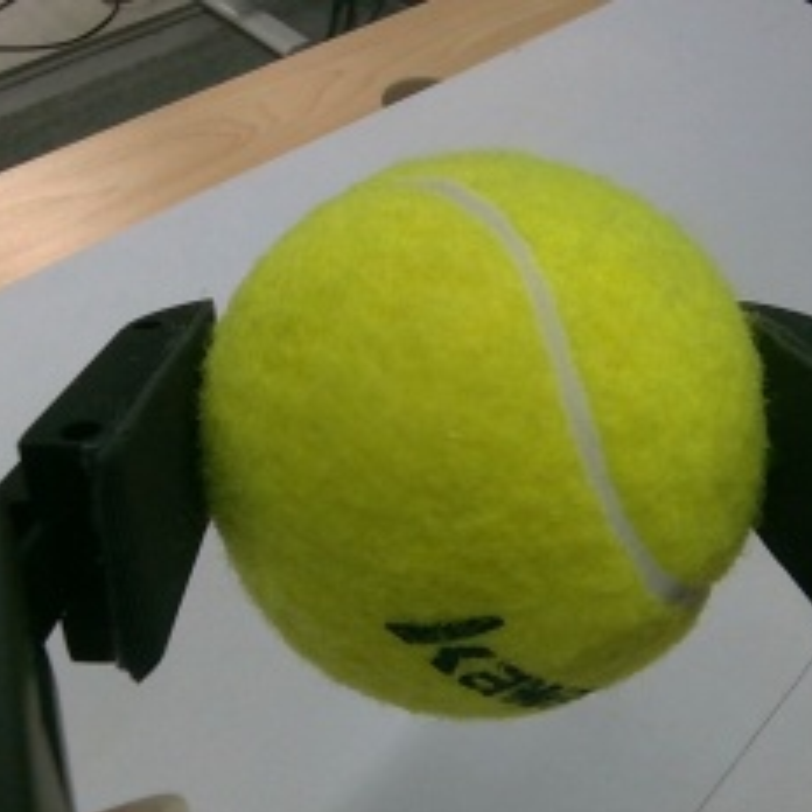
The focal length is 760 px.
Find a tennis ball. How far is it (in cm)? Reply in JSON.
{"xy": [481, 390], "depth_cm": 5.9}
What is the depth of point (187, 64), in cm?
166.3
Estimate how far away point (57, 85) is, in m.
1.585
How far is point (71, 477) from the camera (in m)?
0.070
